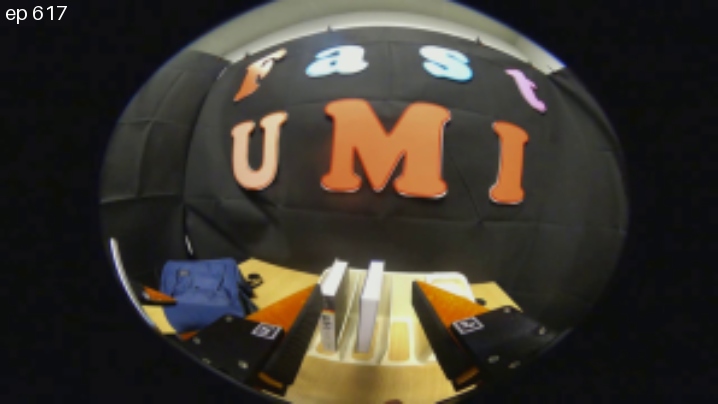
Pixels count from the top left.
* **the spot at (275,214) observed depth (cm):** 59
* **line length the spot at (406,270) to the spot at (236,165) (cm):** 78
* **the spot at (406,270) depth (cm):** 57
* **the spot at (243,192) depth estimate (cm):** 60
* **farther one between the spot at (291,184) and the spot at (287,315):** spot at (291,184)
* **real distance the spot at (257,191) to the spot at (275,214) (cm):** 12
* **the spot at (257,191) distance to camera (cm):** 58
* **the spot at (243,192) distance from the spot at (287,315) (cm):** 67
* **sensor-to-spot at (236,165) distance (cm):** 57
